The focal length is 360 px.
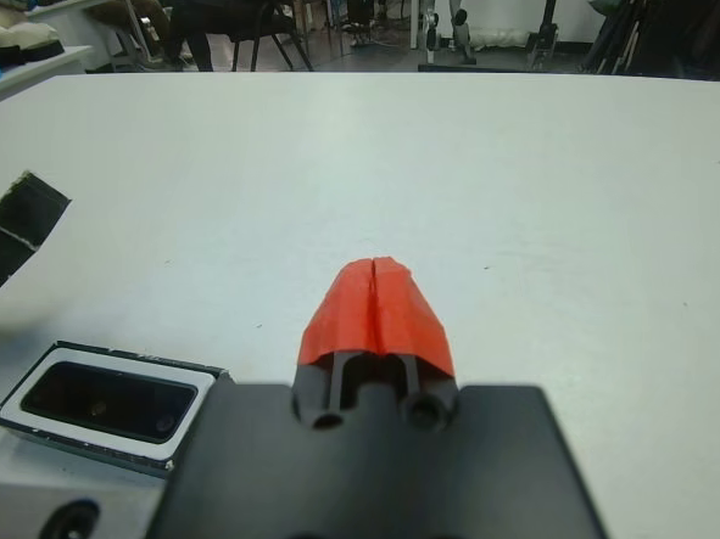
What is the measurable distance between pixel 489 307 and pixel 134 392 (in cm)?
19.2

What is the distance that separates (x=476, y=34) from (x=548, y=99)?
299.9 centimetres

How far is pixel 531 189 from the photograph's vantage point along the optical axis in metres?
0.303

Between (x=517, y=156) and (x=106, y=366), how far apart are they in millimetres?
357

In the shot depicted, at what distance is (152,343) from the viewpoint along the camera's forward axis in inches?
8.57

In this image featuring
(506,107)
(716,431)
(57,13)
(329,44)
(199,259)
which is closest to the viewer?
(716,431)

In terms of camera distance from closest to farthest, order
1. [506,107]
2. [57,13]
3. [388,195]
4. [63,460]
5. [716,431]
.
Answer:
[716,431] → [63,460] → [388,195] → [506,107] → [57,13]

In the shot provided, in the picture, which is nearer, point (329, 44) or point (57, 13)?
point (57, 13)

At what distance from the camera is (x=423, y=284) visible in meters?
0.234

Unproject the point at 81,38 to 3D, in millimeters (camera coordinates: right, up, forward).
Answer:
(-2030, 1682, 2785)

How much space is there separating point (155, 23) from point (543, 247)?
3785mm

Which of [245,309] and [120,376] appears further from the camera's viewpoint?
[245,309]

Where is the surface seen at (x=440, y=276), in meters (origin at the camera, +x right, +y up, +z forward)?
(0.053, -0.005, 0.237)

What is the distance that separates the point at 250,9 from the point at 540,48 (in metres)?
1.979

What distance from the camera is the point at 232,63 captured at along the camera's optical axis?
297.3 centimetres

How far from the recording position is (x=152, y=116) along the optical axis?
1.686 feet

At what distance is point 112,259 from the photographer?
28.3cm

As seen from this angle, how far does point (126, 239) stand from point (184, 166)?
0.122 metres

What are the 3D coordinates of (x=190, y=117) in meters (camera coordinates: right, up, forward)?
(-0.220, 0.197, 0.497)

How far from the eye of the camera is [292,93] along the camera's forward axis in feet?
1.760

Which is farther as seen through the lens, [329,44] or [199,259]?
[329,44]

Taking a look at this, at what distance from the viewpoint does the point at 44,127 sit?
532 millimetres

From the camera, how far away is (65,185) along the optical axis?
1.265ft
